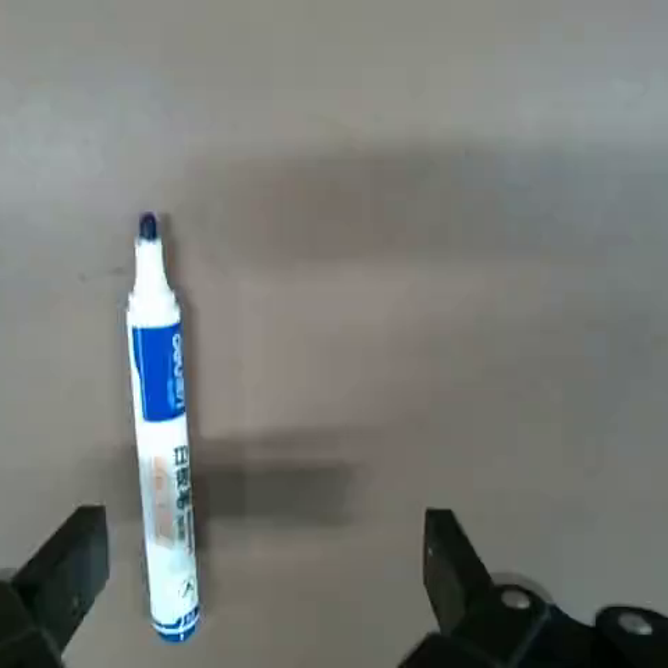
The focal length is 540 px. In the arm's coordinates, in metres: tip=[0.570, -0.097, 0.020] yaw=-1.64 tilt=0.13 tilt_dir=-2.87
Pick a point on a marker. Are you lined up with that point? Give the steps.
Marker: at (153, 312)
Going straight down, the gripper lands at: (270, 481)
Error right in the picture ≈ -0.031 m
Error up in the picture ≈ 0.058 m
Picture right, in the arm's axes = (cos(yaw), sin(yaw)) = (cos(-1.64), sin(-1.64)) = (-0.069, -0.998)
Picture up, in the arm's axes = (-sin(yaw), cos(yaw)) = (0.998, -0.069)
Move = error right * picture right + error up * picture up = -0.031 * (-0.069, -0.998) + 0.058 * (0.998, -0.069) = (0.060, 0.027) m
Goal = tip + move = (0.570, -0.097) + (0.060, 0.027) = (0.630, -0.070) m
Distance to move = sqrt(0.060^2 + 0.027^2) = 0.066 m
Lined up (within 0.02 m)? 0.066 >= 0.02, so no
